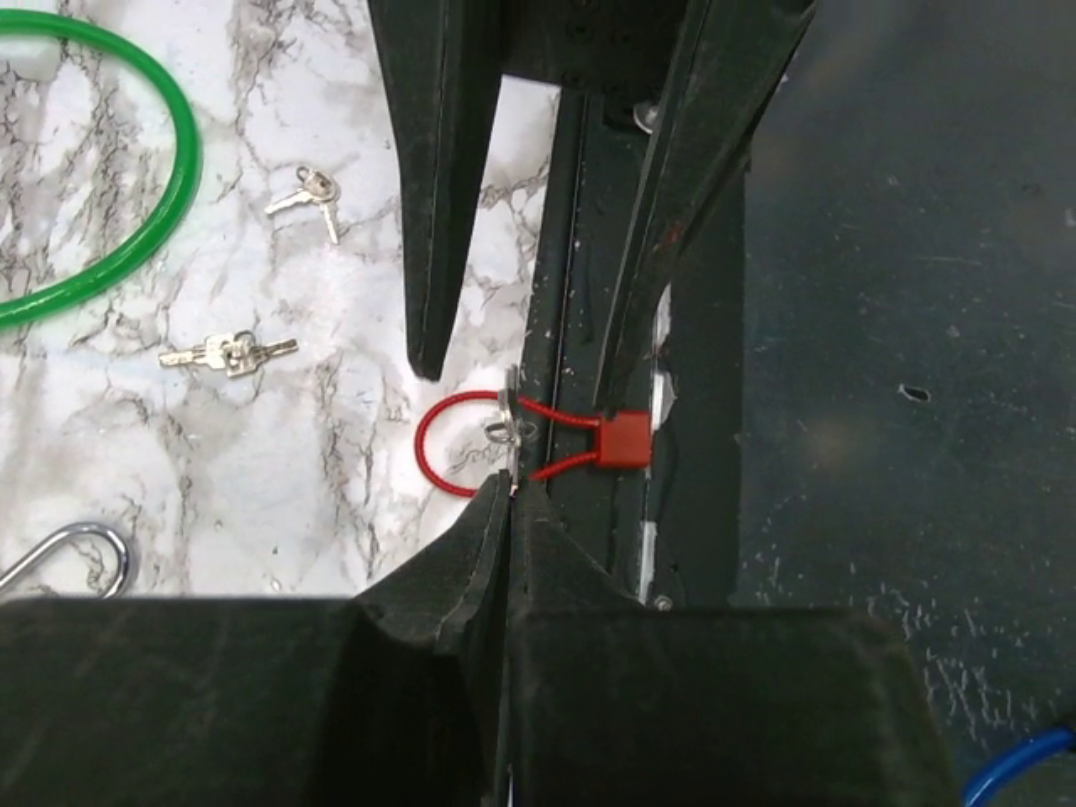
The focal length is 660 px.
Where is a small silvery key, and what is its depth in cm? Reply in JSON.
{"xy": [237, 353], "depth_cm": 37.1}
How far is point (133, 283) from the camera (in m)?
0.372
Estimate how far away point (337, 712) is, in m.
0.036
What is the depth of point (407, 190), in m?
0.114
